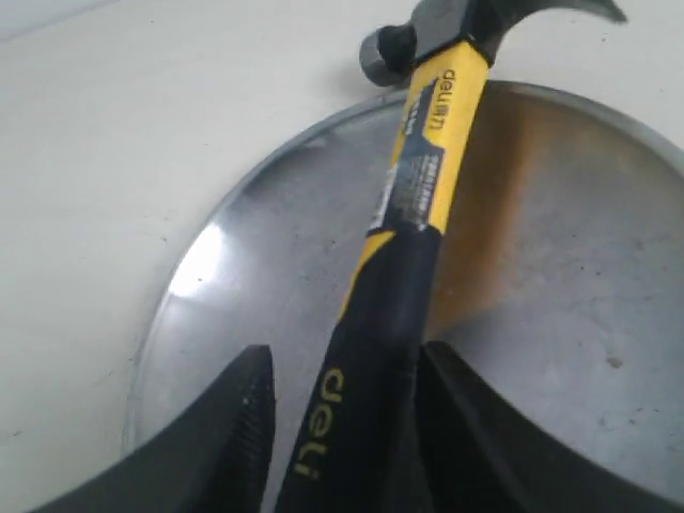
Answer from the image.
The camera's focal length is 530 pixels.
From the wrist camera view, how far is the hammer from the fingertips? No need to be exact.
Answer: 11 millimeters
